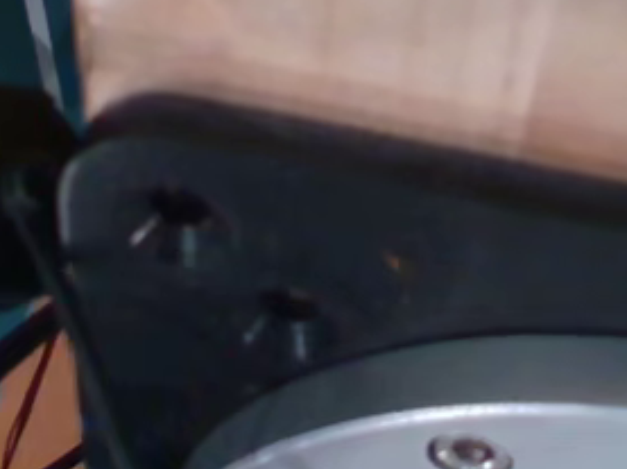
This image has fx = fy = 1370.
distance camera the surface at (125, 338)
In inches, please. 6.0
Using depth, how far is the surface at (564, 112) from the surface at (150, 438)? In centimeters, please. 7.0
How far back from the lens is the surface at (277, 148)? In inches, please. 5.0
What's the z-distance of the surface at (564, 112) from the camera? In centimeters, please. 12.3
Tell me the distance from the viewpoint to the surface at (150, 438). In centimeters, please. 16.7
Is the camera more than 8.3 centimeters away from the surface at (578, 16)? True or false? true
